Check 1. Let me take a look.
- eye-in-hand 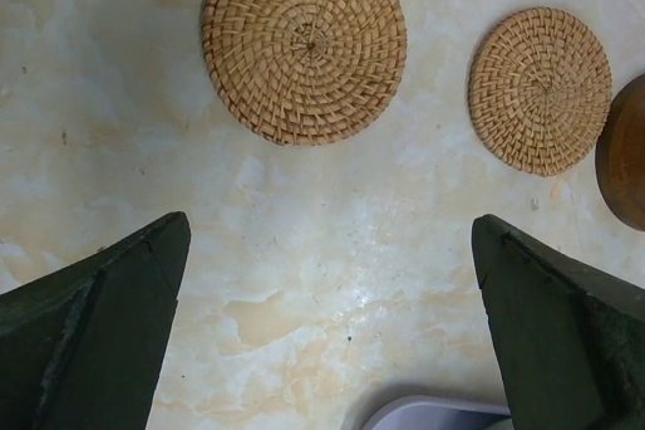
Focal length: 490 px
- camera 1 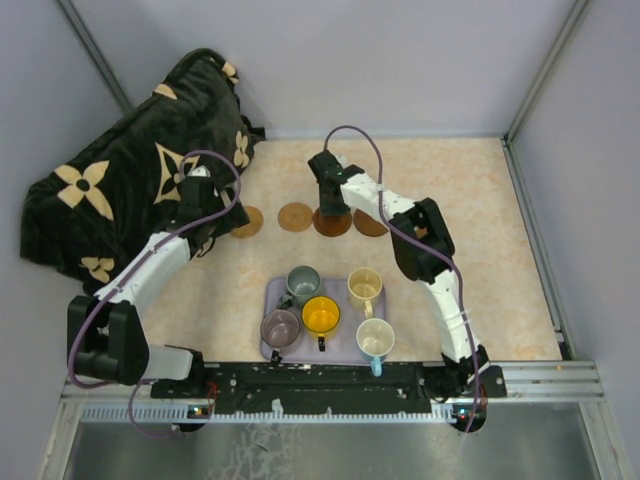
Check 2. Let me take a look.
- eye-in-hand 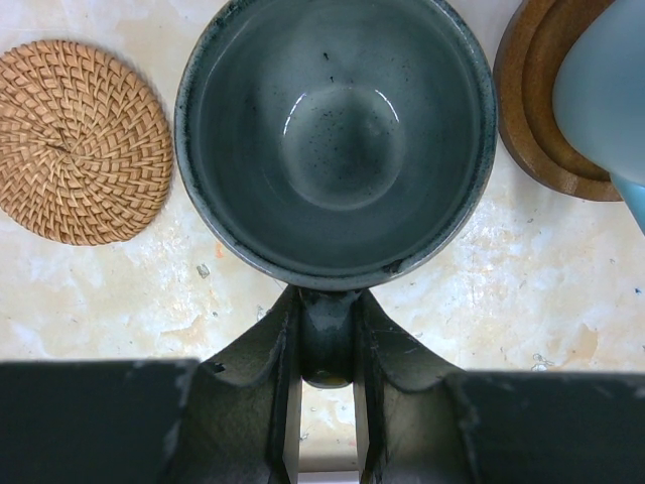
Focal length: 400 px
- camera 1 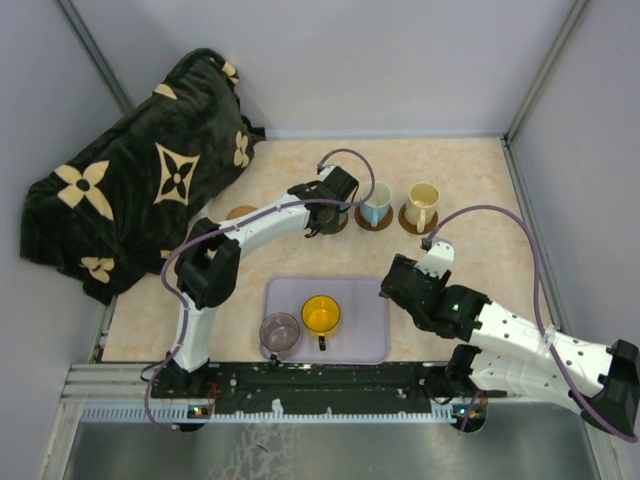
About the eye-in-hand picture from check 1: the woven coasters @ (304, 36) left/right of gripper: left
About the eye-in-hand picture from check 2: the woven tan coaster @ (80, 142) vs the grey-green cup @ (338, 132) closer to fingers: grey-green cup
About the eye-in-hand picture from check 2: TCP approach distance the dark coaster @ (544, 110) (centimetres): 7.4
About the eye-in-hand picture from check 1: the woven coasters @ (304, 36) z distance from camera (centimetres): 24.8
